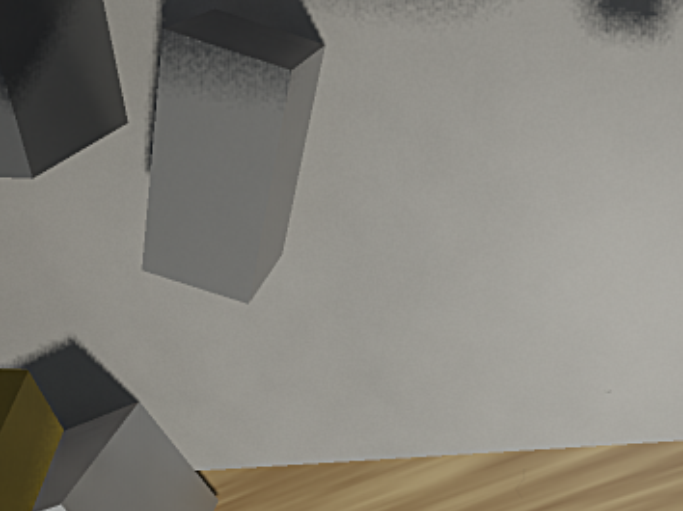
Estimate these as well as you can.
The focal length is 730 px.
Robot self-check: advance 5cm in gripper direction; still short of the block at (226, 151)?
yes
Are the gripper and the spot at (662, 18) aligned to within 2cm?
no
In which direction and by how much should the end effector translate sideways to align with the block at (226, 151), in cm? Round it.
4cm left
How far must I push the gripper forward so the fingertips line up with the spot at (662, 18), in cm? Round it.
about 9cm
